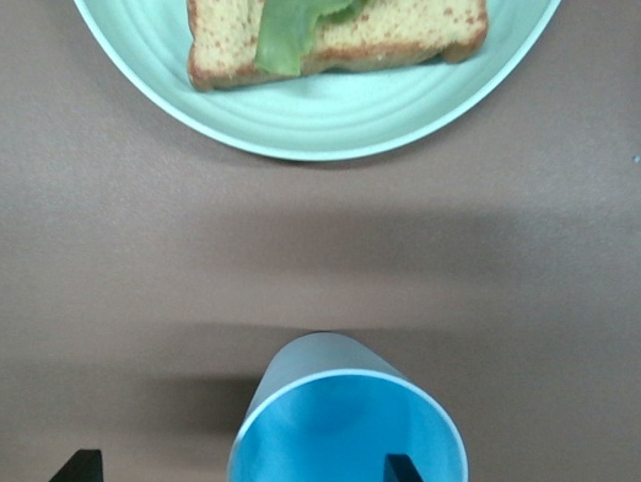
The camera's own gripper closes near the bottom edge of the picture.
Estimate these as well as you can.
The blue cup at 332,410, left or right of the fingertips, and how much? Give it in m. Roughly 0.039 metres right for the blue cup at 332,410.
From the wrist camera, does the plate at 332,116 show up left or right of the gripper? The answer is right.
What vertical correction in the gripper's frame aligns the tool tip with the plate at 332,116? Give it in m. The up/down move of the end effector in its own frame that lines it up with the plate at 332,116 is 0.136 metres up.
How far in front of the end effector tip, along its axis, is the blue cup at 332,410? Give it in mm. Something like 69 millimetres.
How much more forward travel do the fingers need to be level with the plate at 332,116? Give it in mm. Approximately 49 millimetres.
